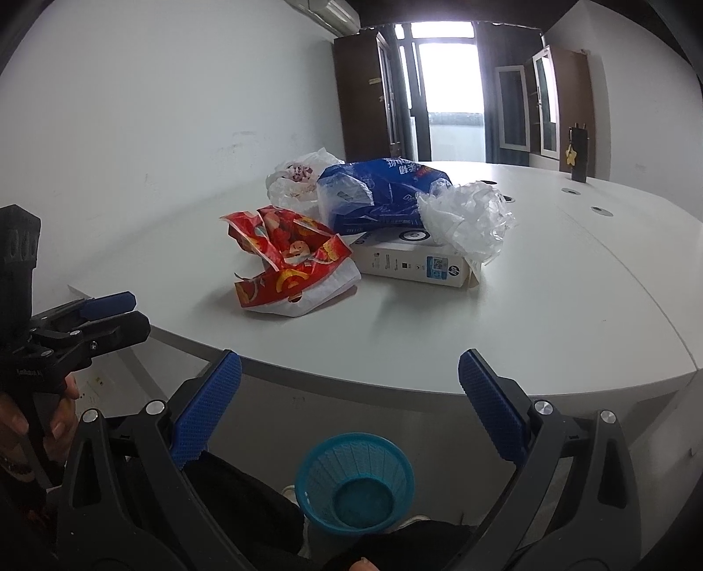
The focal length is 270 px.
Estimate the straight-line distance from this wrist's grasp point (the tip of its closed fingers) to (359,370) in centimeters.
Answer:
4.7

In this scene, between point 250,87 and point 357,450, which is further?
point 250,87

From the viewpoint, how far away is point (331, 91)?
2.038 m

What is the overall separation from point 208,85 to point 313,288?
1.259 meters

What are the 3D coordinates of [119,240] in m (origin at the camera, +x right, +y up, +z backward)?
(-0.772, 0.126, -0.652)

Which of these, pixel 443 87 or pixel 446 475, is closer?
pixel 446 475

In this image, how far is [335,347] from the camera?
0.629ft

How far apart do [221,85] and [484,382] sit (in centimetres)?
145.6

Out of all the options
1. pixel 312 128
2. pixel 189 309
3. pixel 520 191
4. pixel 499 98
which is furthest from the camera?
pixel 499 98

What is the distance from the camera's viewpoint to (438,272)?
0.237m

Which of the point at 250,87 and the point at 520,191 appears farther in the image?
the point at 250,87

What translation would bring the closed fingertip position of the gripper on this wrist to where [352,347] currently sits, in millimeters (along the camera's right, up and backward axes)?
(1, -13, -62)

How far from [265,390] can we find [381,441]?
0.623 meters

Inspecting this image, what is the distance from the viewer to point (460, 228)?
199 mm

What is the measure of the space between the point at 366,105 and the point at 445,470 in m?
2.658

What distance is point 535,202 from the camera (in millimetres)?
469

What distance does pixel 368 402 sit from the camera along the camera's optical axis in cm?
16.4

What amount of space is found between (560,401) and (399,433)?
2.607ft

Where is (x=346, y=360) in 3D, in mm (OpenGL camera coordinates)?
(-3, -56, -179)

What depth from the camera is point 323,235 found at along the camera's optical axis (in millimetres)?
275

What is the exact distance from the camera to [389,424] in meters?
0.819

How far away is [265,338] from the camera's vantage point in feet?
0.682

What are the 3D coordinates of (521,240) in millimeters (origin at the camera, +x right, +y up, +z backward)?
(233, 51, -311)

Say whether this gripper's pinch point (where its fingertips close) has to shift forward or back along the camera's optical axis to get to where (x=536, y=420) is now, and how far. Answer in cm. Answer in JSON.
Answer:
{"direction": "back", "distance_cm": 7.1}

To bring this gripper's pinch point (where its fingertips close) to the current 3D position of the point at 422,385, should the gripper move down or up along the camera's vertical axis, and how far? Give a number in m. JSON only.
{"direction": "down", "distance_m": 0.029}

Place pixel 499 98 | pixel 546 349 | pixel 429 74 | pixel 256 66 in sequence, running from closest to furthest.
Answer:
1. pixel 546 349
2. pixel 256 66
3. pixel 499 98
4. pixel 429 74

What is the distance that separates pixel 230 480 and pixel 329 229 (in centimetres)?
42.1
